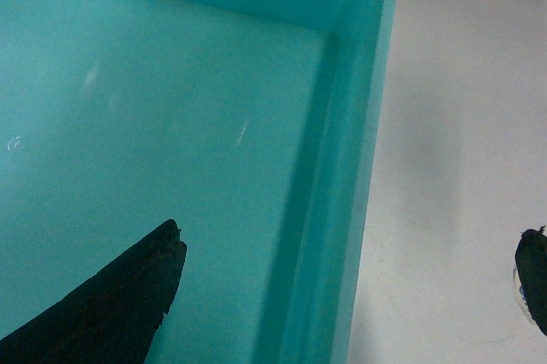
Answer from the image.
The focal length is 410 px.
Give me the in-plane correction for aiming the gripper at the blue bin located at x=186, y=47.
83 mm to the left; 3 mm up

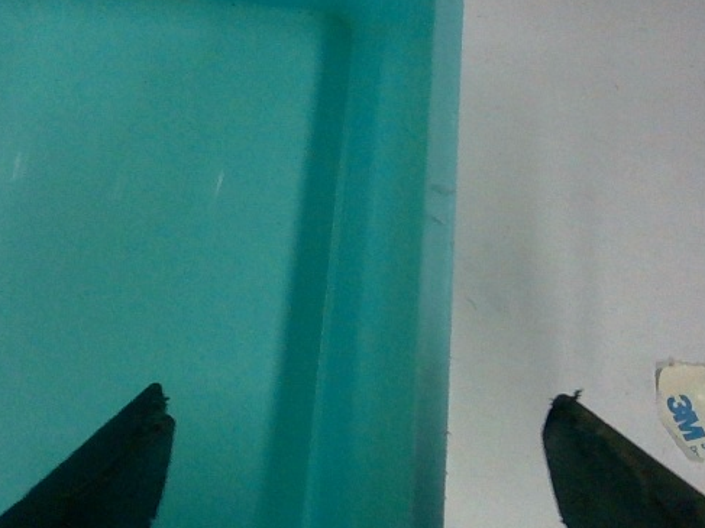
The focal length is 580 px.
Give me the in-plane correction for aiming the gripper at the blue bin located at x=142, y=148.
61 mm to the left; 12 mm up

